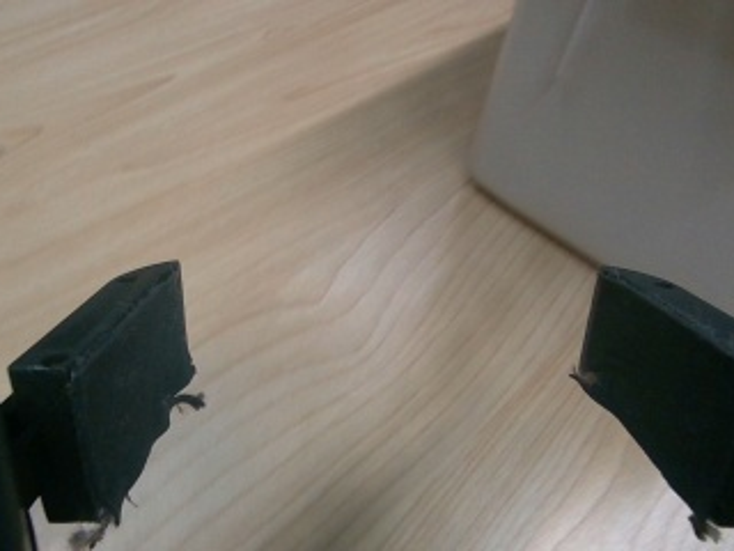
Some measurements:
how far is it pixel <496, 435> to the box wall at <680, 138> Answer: The 3D distance between pixel <496, 435> and the box wall at <680, 138> comes to 109 mm.
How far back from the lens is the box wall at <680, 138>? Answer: Along the camera's viewing axis, the box wall at <680, 138> is 158 mm out.
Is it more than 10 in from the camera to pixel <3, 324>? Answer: no
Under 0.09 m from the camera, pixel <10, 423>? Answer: yes
